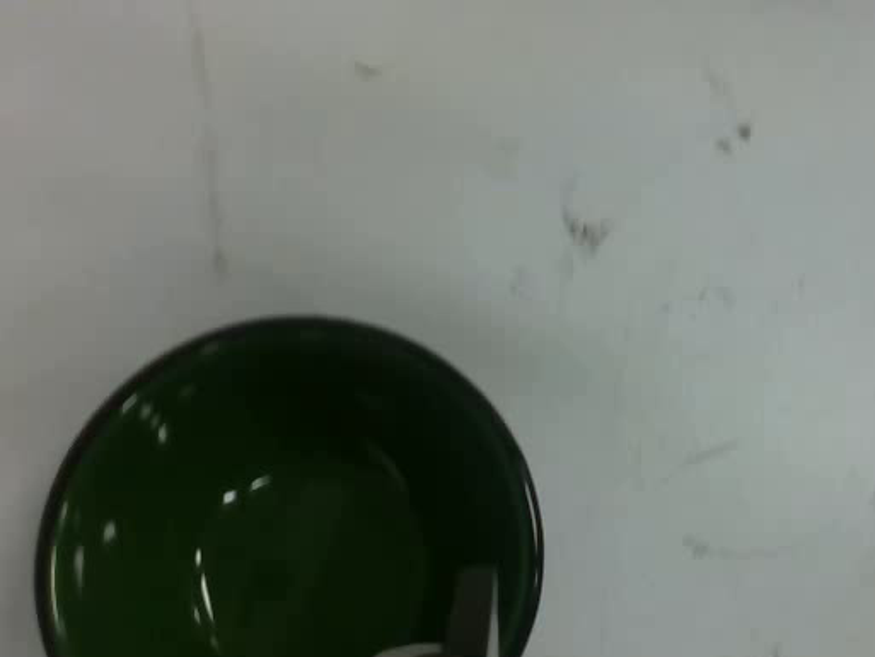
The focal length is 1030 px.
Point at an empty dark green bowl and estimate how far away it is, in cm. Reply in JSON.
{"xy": [280, 546], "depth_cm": 37.3}
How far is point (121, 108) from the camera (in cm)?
41.6
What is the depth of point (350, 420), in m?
0.369
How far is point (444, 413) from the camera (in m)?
0.357
